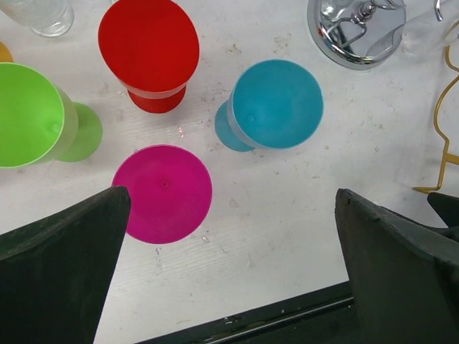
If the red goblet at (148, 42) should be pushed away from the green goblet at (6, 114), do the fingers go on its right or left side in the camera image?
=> Left
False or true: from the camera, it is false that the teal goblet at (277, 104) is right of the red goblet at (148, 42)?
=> False
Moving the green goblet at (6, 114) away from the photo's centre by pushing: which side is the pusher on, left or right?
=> Right
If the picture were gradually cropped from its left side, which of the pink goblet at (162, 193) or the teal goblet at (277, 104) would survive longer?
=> The teal goblet
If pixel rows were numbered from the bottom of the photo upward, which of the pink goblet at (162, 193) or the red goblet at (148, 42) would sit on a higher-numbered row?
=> The red goblet
